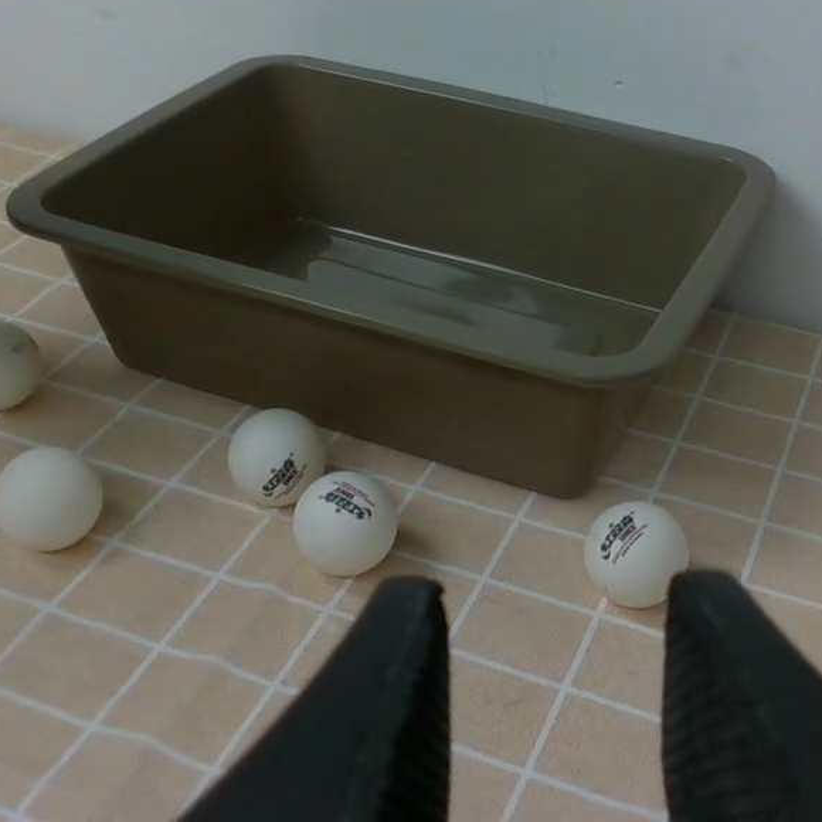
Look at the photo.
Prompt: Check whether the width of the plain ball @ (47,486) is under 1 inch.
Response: No.

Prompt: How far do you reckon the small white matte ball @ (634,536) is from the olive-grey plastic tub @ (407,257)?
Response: 11.4 inches.

